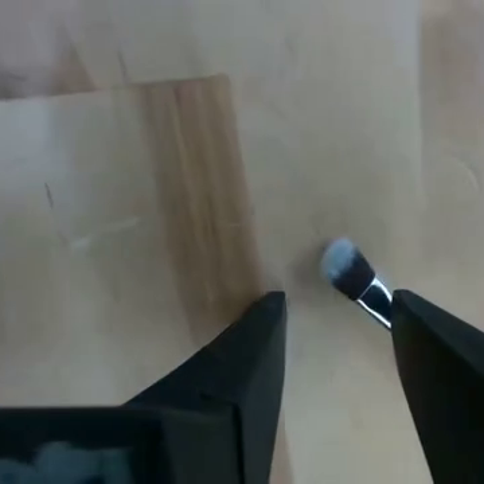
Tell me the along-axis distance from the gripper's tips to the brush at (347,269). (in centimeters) About 0.6 centimeters.
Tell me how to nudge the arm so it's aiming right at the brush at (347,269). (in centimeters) Right by 0.0 centimeters, then up by 0.9 centimeters.
